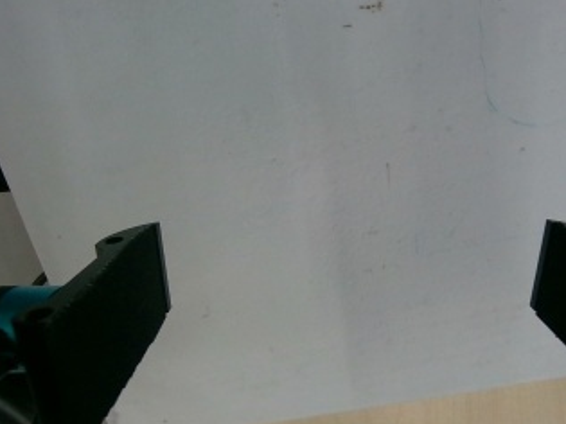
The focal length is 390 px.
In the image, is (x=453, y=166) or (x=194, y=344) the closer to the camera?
(x=453, y=166)

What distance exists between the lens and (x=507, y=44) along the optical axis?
0.712 ft

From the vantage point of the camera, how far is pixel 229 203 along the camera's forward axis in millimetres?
252

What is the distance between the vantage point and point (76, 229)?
0.262 metres

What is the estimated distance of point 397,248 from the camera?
10.08 inches

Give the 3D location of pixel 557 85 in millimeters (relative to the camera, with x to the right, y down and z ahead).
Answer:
(164, -76, 222)

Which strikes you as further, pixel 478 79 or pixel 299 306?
pixel 299 306

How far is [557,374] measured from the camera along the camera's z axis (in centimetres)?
27.9

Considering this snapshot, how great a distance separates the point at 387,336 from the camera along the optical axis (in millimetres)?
275

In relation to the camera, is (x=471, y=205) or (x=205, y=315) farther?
(x=205, y=315)

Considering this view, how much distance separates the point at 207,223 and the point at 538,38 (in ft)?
0.746

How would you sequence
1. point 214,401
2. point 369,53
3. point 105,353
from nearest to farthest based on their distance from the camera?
point 105,353 < point 369,53 < point 214,401

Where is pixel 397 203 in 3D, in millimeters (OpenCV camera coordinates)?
(74, -5, 247)

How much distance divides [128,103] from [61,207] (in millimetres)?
82

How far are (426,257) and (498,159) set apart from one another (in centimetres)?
7.8

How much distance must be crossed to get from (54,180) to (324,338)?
20.6 cm

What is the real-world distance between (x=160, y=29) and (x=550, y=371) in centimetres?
35.3

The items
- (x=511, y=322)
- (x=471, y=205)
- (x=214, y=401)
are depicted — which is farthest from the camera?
(x=214, y=401)

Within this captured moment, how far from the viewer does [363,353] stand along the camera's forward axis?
0.280 metres

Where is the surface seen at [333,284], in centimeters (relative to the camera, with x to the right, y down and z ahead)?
(3.5, 5.0, 26.5)

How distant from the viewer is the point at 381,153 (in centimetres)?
23.8

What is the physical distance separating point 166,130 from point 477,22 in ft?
0.629

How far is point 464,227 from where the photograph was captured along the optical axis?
9.83 inches
